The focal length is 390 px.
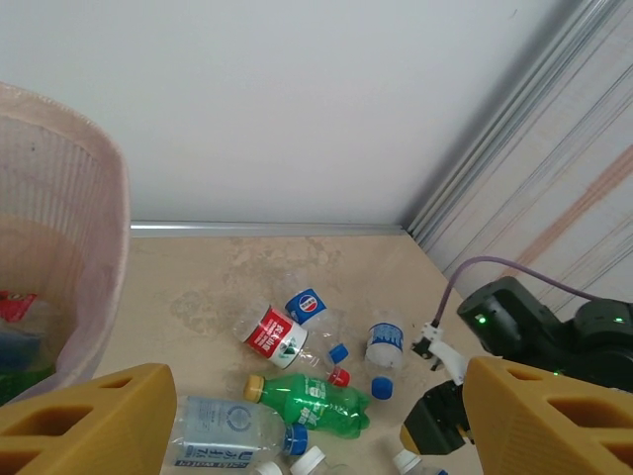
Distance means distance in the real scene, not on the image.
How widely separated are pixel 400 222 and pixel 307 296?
59.9 centimetres

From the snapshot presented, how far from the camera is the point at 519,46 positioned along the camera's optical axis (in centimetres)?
83.4

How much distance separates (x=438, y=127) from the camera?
0.909 meters

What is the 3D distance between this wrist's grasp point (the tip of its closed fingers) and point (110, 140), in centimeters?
23.2

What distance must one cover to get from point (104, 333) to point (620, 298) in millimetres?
878

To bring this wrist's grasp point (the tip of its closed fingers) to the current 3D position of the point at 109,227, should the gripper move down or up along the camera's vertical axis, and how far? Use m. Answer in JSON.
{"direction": "up", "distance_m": 0.039}

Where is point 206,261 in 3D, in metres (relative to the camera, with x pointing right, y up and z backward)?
(-0.175, -0.044, -0.633)

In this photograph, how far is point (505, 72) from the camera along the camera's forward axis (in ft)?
2.874

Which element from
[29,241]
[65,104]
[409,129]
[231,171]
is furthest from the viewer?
[409,129]

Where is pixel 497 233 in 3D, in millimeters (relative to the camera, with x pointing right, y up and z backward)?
(437, 4, -904)

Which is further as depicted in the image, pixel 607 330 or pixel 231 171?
pixel 231 171

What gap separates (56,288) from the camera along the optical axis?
0.327 m

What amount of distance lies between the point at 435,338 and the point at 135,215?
0.550 metres

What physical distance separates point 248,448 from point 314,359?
15.8 centimetres

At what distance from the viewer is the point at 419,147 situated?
931mm

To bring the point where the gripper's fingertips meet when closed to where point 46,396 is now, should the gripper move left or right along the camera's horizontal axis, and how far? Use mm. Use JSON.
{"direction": "left", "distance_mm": 52}

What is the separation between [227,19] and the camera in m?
0.538

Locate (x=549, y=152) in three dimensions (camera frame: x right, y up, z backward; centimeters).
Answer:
(50.7, 17.5, -81.8)

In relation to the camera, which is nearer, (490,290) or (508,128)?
(490,290)

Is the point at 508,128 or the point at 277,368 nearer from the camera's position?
the point at 277,368

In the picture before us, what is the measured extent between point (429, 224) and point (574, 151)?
369 mm

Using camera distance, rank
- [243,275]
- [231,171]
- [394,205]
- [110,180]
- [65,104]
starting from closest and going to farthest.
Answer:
[110,180] → [65,104] → [243,275] → [231,171] → [394,205]

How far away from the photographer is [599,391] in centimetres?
7.1

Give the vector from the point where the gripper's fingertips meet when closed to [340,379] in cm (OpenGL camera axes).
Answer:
(3.8, -16.5, -43.8)

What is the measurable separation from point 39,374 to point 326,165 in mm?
632

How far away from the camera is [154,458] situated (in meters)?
0.084

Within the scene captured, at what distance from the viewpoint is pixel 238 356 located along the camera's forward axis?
528mm
